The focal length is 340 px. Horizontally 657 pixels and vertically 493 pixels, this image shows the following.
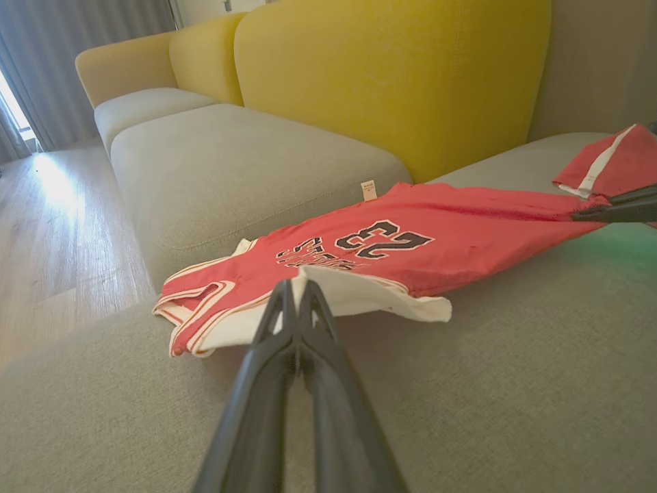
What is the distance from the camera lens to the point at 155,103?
1.644 metres

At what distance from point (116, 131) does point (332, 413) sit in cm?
174.2

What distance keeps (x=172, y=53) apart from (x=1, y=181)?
156.9cm

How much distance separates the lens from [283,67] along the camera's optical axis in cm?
110.5

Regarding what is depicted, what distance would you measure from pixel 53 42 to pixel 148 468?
143.18 inches

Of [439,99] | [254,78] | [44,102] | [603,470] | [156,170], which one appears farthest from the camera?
[44,102]

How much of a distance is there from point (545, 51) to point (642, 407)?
76.7 centimetres

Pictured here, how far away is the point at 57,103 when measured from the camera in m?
2.674

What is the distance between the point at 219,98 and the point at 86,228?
3.012ft

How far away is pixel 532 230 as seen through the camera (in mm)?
346

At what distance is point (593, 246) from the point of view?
35.9 cm

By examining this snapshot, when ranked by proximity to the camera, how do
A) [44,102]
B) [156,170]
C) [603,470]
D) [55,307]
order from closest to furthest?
[603,470]
[156,170]
[55,307]
[44,102]

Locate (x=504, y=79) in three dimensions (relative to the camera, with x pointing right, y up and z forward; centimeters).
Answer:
(35.2, 33.6, 71.3)

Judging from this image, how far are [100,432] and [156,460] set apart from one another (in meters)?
0.062

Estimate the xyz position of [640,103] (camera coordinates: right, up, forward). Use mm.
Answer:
(644, 297, 732)

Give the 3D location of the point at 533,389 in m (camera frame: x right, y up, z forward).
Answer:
(0.144, -0.101, 0.242)

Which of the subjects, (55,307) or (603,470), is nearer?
(603,470)

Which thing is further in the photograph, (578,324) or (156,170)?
(156,170)

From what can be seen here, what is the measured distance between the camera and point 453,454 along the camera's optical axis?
0.693 feet

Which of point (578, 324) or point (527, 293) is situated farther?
point (527, 293)

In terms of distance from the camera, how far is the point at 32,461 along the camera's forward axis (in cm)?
22.5

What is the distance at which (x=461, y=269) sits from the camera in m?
0.312

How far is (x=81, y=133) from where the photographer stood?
112.35 inches
